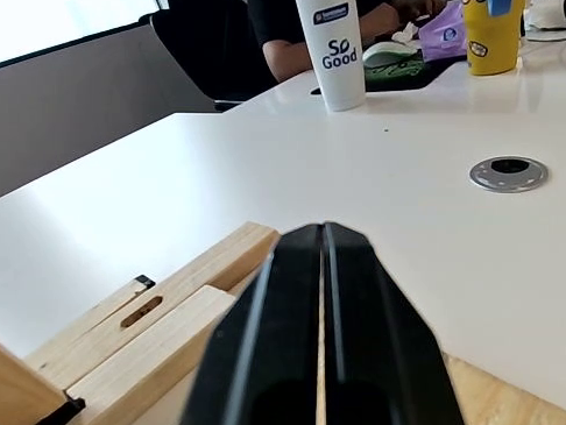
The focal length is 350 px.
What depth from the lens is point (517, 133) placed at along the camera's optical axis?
34.0 centimetres

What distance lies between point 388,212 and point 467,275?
94 millimetres

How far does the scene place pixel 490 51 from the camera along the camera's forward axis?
1.635 ft

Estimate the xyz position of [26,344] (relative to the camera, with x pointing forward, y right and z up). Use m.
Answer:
(0.280, -0.192, -0.099)

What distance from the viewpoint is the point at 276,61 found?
0.94 m

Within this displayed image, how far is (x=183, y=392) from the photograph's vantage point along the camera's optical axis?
202 millimetres

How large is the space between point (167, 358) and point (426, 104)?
45.3 cm

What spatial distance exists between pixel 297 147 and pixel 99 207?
0.880ft

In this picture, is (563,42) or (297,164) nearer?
(297,164)

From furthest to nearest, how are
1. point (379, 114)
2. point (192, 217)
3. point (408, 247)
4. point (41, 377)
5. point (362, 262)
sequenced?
point (379, 114) → point (192, 217) → point (408, 247) → point (41, 377) → point (362, 262)

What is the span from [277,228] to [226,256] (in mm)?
65

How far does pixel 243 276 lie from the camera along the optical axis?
26.9cm

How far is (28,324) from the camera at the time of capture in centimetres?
30.2

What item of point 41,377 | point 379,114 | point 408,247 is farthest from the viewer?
point 379,114

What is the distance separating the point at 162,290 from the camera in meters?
0.26

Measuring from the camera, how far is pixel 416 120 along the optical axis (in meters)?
0.45

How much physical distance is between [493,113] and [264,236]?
31.4 cm

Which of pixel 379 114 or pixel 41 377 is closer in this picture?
pixel 41 377

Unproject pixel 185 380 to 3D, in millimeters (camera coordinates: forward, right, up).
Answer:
(207, -56, -97)

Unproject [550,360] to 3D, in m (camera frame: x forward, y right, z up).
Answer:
(0.153, 0.124, -0.069)

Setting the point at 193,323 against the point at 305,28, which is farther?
the point at 305,28

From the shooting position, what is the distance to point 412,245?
248 millimetres

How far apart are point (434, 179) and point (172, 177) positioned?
0.35 metres
